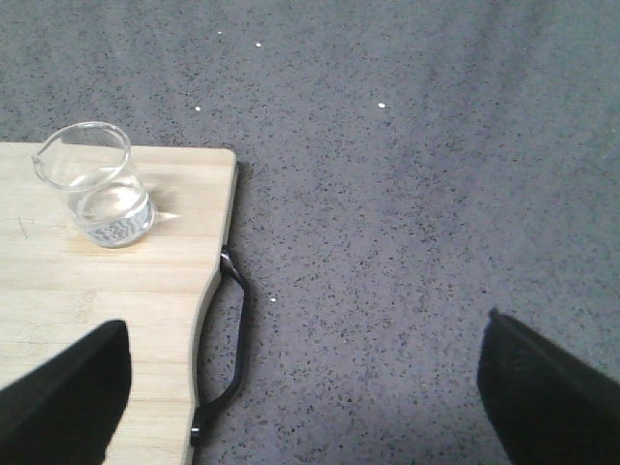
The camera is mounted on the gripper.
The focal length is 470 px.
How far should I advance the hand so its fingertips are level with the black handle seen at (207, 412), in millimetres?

91 mm

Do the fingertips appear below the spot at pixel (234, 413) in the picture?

Nope

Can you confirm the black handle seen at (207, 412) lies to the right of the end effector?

Nope

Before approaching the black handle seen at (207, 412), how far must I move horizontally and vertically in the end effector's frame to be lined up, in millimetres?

Left: 52 mm, down: 101 mm

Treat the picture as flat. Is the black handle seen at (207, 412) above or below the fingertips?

Below

